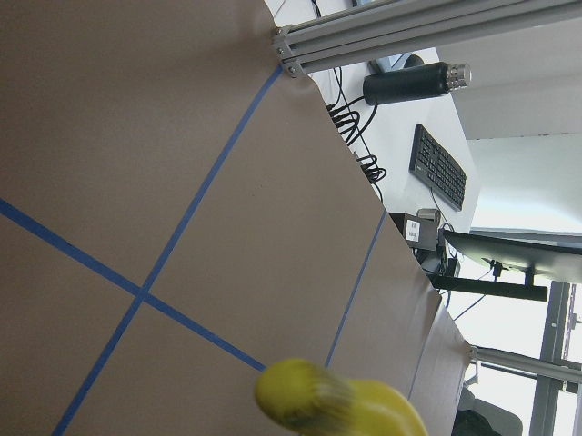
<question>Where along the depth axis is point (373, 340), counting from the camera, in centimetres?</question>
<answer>86.3 centimetres</answer>
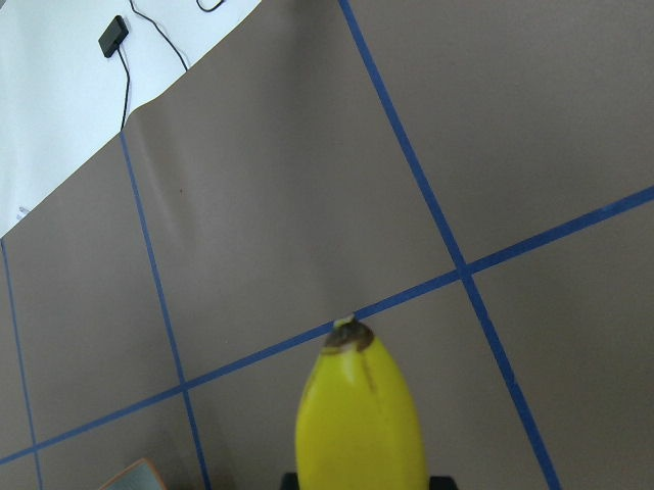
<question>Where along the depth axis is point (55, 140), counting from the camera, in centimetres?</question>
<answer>100.4 centimetres</answer>
